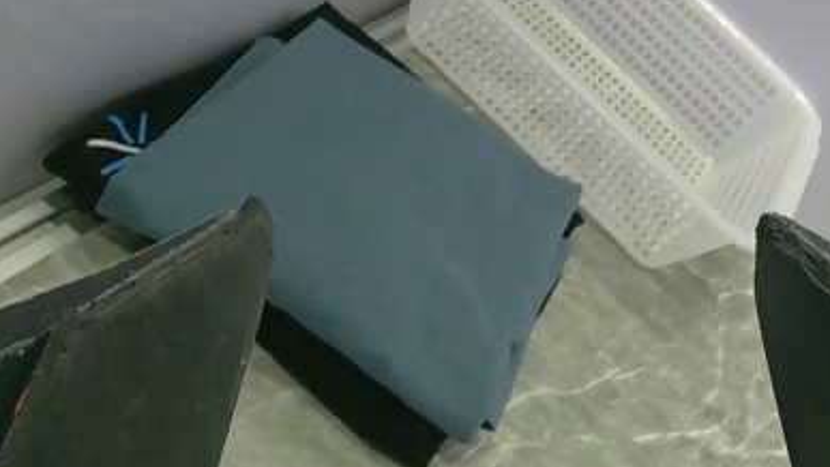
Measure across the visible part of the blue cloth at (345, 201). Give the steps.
True size ≈ 22.3 cm
Endpoints: (198, 108), (533, 320)
Apparent size = √((533 − 198)² + (320 − 108)²) = 396 px
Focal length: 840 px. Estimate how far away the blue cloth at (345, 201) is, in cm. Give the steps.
Depth = focal length × true size ÷ apparent size = 840 × 22.3 ÷ 396 = 47.3 cm
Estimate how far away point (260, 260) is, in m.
0.145
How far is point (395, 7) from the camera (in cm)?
72.5
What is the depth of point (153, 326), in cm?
10.6
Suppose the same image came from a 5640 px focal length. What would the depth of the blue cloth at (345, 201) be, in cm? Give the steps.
Depth = focal length × true size ÷ apparent size = 5640 × 22.3 ÷ 396 = 317.6 cm
